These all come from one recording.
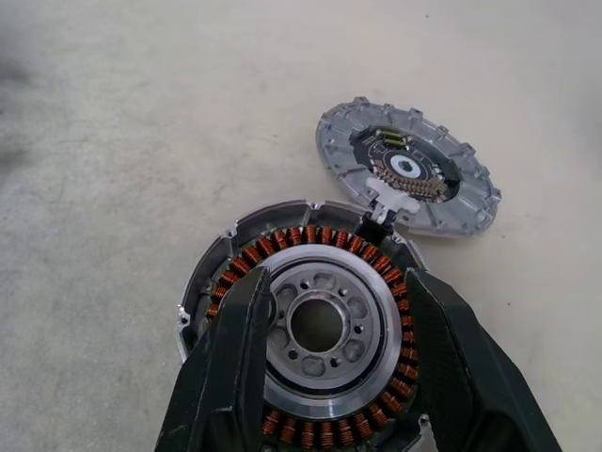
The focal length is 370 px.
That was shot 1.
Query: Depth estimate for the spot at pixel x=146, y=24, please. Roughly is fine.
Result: 208 mm from the camera.
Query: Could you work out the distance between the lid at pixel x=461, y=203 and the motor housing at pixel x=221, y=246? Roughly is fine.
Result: Just about 93 mm.
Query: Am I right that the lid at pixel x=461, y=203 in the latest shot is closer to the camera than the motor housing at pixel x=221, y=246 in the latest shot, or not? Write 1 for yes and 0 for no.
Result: 0
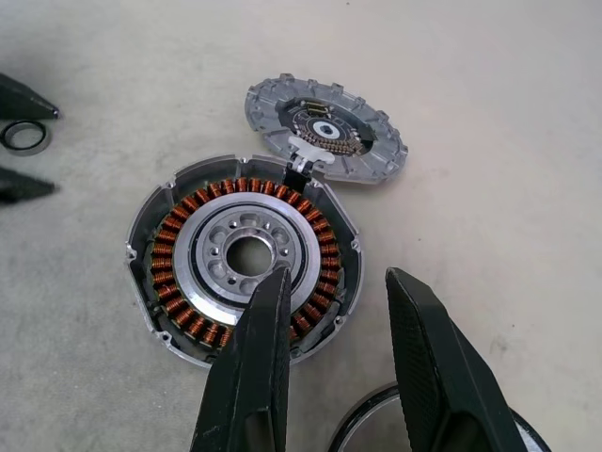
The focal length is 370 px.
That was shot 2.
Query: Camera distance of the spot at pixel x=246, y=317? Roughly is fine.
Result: About 75 mm.
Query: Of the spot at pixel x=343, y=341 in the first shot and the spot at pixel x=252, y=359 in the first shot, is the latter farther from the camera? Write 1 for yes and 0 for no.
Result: 0
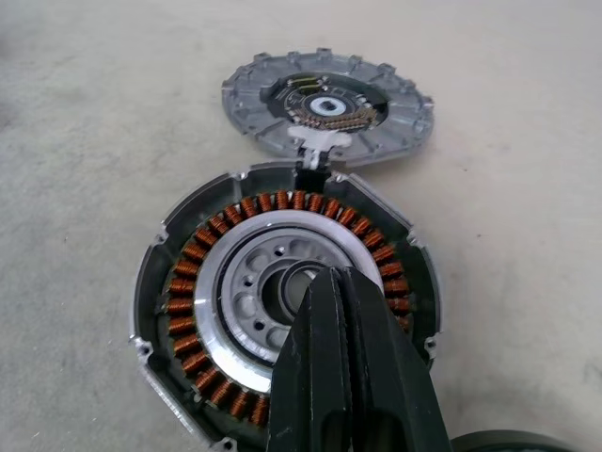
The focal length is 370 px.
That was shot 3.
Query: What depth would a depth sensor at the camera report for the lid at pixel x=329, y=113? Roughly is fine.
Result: The lid at pixel x=329, y=113 sits about 154 mm away.
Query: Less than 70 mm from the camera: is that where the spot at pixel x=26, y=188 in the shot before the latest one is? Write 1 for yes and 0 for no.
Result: 0
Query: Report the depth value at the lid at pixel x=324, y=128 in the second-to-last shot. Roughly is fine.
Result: The depth is 177 mm.
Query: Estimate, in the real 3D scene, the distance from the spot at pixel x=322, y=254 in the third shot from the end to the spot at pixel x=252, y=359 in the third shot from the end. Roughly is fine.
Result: I'd say 56 mm.
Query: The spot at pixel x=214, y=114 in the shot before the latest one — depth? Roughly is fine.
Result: Maybe 191 mm.
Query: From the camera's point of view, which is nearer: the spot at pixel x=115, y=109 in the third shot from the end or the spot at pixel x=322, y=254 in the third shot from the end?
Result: The spot at pixel x=322, y=254 in the third shot from the end is closer to the camera.
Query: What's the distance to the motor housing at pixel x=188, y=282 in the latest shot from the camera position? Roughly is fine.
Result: Close to 105 mm.
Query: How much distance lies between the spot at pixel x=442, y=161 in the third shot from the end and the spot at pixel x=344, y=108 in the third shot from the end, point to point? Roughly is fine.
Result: Estimated: 49 mm.
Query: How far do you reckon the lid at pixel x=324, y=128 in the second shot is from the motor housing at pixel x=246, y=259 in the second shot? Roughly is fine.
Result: roughly 79 mm
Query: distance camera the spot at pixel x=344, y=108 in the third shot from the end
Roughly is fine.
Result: I'd estimate 163 mm.
